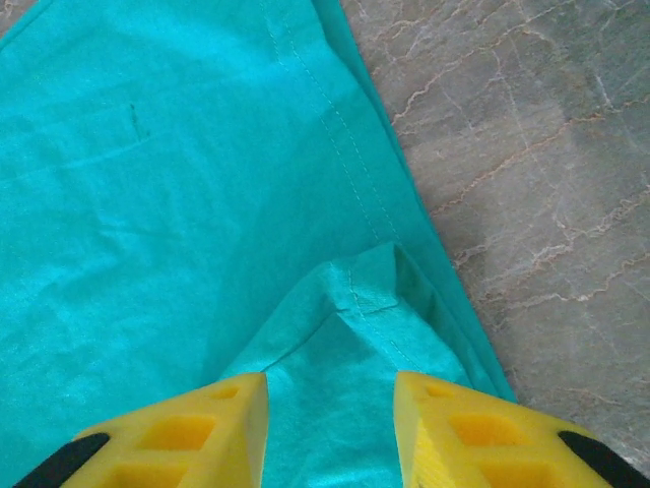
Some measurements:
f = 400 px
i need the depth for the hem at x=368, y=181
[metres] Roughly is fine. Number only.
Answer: 0.14
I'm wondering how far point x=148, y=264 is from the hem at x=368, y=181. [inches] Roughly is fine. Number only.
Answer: 4
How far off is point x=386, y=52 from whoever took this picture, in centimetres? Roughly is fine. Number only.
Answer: 14
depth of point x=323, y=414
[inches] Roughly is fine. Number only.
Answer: 6
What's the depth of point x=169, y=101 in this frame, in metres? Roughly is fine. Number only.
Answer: 0.16
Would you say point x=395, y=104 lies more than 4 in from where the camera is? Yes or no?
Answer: Yes
